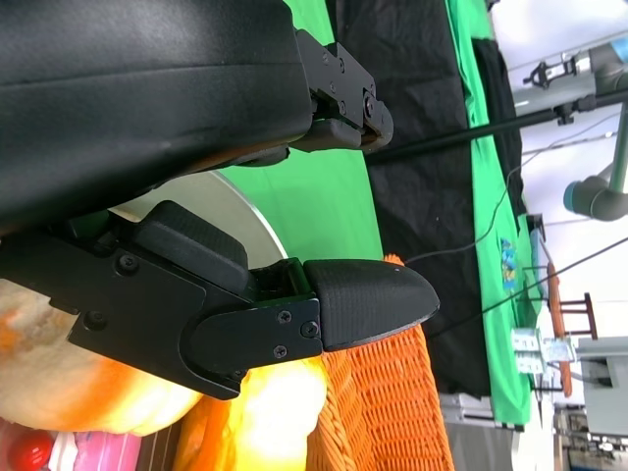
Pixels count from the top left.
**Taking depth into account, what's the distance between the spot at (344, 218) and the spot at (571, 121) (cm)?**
About 49.5 cm.

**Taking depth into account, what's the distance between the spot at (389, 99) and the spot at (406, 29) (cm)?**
About 14.2 cm.

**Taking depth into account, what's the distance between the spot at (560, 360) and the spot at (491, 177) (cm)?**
About 44.4 cm.

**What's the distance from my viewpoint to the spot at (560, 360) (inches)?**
About 33.7 in.

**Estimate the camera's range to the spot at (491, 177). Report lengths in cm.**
About 88.9 cm.

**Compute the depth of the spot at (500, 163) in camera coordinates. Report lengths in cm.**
About 101.2 cm.

